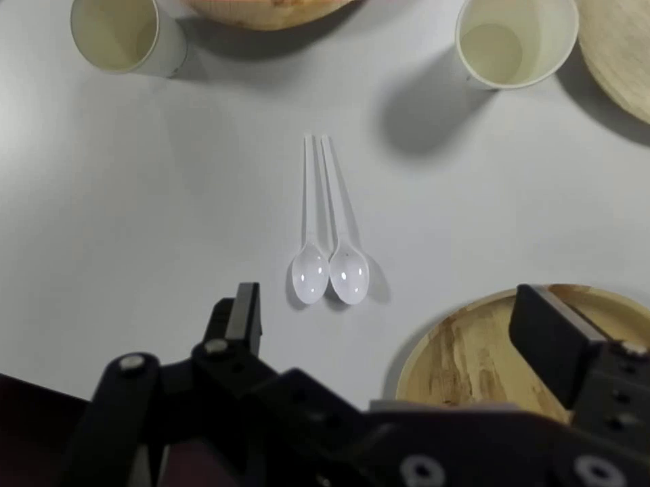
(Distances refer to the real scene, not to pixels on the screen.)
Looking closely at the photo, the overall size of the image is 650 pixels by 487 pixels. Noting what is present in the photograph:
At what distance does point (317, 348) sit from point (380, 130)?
22.4 cm

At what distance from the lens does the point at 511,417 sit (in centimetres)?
8.7

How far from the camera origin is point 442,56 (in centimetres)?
41.5

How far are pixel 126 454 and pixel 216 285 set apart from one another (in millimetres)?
407

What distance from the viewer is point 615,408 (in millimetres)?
91

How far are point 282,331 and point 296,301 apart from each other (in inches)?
1.44

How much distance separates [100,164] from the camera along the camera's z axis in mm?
468

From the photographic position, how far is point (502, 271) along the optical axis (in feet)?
1.45

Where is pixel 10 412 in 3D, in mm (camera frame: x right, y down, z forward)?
(-472, 254, 664)

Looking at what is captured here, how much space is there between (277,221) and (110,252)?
188 millimetres

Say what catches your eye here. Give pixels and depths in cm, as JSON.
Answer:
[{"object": "spoon", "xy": [350, 274], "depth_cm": 44.6}, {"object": "table", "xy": [170, 202], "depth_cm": 46.6}, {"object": "wooden plate", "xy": [461, 365], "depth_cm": 45.6}]

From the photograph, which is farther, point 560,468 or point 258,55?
point 258,55

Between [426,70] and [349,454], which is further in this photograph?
[426,70]

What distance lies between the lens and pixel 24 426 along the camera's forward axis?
0.66 m

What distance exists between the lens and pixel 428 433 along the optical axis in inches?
3.22

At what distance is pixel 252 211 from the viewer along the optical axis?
45.8 cm

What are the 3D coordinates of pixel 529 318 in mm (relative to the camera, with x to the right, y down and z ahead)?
(65, 24, 154)
